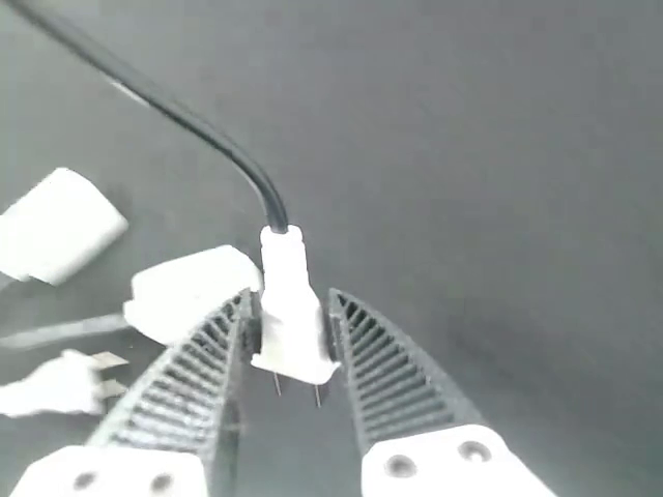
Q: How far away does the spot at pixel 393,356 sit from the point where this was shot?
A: 10 centimeters
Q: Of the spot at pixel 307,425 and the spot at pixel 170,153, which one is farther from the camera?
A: The spot at pixel 170,153
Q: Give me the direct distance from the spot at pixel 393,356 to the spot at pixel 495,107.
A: 18 centimeters
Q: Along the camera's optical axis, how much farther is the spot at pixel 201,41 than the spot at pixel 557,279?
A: 9 centimeters
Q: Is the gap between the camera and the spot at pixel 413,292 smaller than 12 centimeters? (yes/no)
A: No
